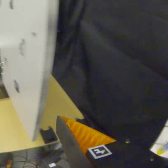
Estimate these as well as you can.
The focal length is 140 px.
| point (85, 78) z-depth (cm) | 123.3 |
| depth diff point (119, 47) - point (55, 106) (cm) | 18.4 |
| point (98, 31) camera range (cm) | 93.2 |
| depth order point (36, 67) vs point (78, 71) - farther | point (78, 71) |
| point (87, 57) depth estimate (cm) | 110.2 |
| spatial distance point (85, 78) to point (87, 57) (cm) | 23.0 |
